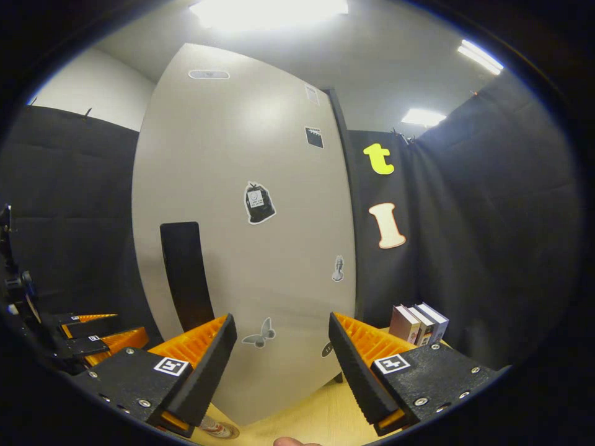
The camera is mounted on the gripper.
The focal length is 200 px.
Depth-wise, of point [447, 272] and point [377, 184], the nearer is point [447, 272].
Relative to the camera, point [372, 135] sits at a depth of 132.1 centimeters.
The distance between the lens and point [440, 199] is 93.0 centimeters.
Ranking point [364, 89] and point [114, 231] by depth, the farther comes out as point [364, 89].
Seen from the camera, point [350, 101] lies at a depth of 225.4 centimeters.
The straight-line distance between point [350, 101] and point [372, 135] is 154.0 centimeters.
